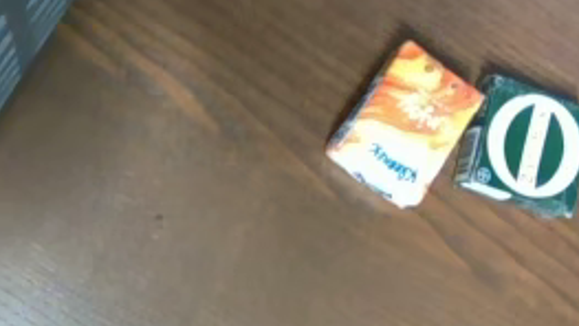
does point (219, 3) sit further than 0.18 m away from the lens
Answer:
Yes
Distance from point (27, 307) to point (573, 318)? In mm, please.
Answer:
Approximately 301 mm
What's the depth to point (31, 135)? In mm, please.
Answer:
Approximately 360 mm
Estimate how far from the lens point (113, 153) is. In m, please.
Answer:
Approximately 0.369 m
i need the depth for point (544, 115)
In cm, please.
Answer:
Approximately 40.1 cm
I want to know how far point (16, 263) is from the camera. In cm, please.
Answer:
Approximately 35.3 cm
